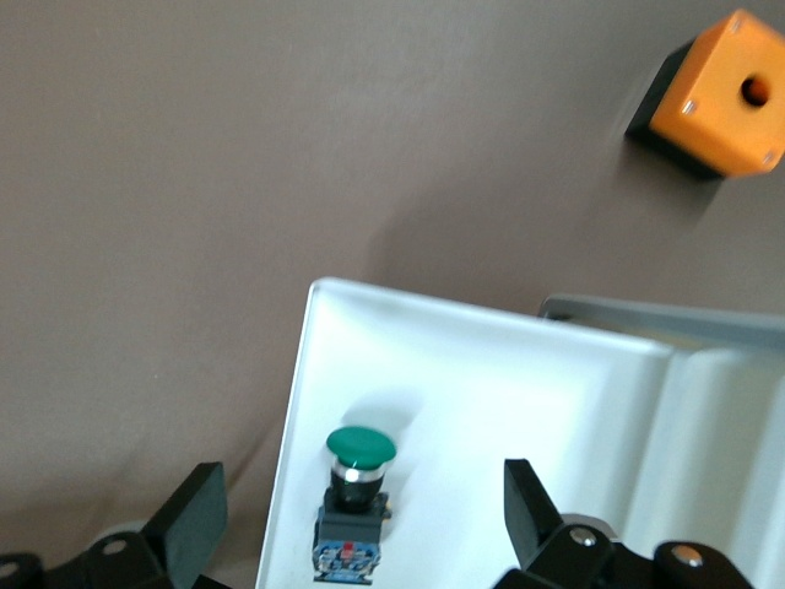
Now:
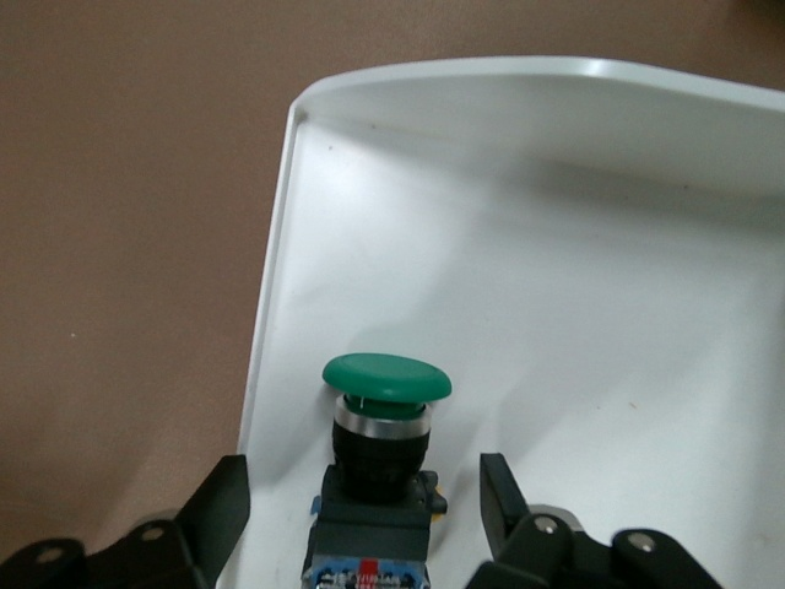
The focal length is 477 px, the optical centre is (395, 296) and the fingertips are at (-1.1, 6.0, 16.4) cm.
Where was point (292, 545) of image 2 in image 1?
[304, 533]
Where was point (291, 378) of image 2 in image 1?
[306, 438]
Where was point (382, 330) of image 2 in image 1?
[359, 412]
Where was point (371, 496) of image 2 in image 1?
[350, 509]
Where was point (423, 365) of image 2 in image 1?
[382, 437]
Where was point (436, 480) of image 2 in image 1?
[387, 498]
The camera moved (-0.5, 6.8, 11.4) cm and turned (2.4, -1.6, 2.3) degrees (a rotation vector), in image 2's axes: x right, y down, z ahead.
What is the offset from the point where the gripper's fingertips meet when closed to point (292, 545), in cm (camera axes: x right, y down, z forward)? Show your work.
Match in image 1: (304, 533)
Lens distortion: small
Corrected for the turn = (304, 533) rotated by (-2.4, 1.6, -2.3) degrees = (326, 561)
Parallax in x = 326 - 292 = 34 px
Pixels from centre = 326 - 395 = -69 px
Depth = (focal length * move right - pixels from centre * move ahead) / parallax = (477 * (-0.5) - (-69) * 11.4) / 34 = (-238.5 - (-786.6)) / 34 = 548.1 / 34 = 16.1 cm
Right of the camera = (x - centre x) * depth / focal length = (292 - 395) * 16.1 / 477 = -3.5 cm
Down from the camera = (y - centre y) * depth / focal length = (545 - 296) * 16.1 / 477 = 8.4 cm
From the fingertips = (right, down, depth) - fingertips = (-3.5, 8.4, 16.1) - (-1.1, 6.0, 16.4) = (-2.4, 2.4, -0.3) cm
Is that point where the fingertips would close? no
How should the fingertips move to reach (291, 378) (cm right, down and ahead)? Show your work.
Match in image 1: (306, 438)
Lens distortion: small
Corrected for the turn = (306, 438) rotated by (-2.4, 1.6, -2.3) degrees = (325, 463)
Parallax in y = 463 - 378 = 85 px
Pixels from centre = 463 - 296 = 167 px
Depth = (focal length * move down - pixels from centre * move ahead) / parallax = (477 * 6.8 - 167 * 11.4) / 85 = (3243.6 - 1903.8) / 85 = 1339.8 / 85 = 15.8 cm
Right of the camera = (x - centre x) * depth / focal length = (291 - 395) * 15.8 / 477 = -3.4 cm
Down from the camera = (y - centre y) * depth / focal length = (378 - 296) * 15.8 / 477 = 2.7 cm
From the fingertips = (right, down, depth) - fingertips = (-3.4, 2.7, 15.8) - (-1.1, 6.0, 16.4) = (-2.3, -3.3, -0.6) cm
Is that point where the fingertips would close? no
